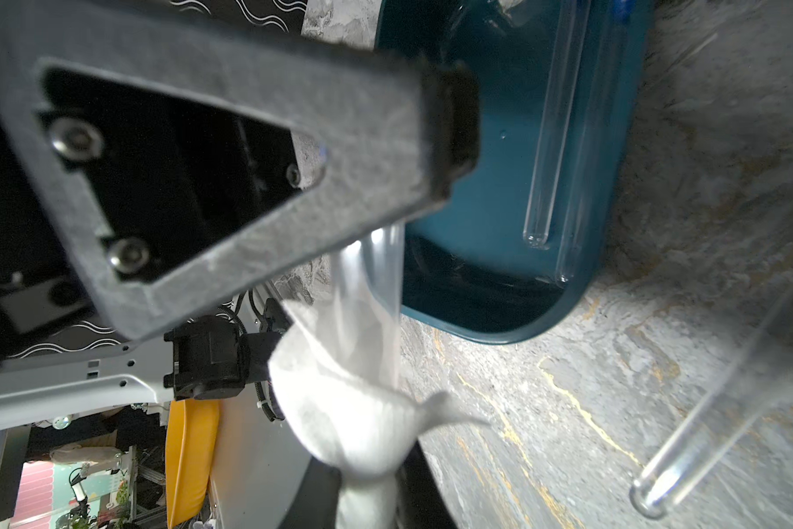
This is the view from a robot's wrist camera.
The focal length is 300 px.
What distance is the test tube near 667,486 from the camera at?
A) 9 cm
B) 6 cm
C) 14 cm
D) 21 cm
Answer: C
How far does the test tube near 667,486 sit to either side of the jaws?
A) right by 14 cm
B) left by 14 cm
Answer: A
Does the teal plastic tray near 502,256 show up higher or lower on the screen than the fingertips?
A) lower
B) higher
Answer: B
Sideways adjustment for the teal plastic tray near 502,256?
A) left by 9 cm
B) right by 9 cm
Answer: B
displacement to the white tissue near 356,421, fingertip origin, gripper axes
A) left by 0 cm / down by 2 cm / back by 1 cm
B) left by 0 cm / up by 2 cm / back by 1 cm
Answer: B
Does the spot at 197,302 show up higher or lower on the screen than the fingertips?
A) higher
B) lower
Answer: A
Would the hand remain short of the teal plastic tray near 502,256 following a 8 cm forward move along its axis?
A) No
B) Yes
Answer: B
